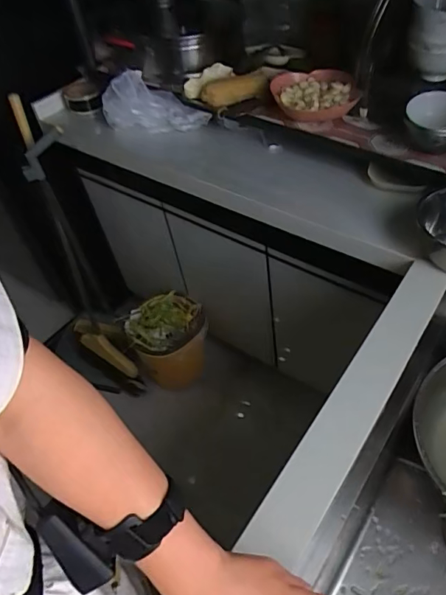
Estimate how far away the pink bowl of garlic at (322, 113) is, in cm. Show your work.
Edges: (273, 98), (361, 92)
Real size ≈ 19.1 cm
Size in the image = sqrt((361 - 273)^2 + (98 - 92)^2) = 88 px
Focal length ≈ 460 px
Distance from the camera = focal length * real size / size in the image = 460 * 19.1 / 88 = 99.8 cm
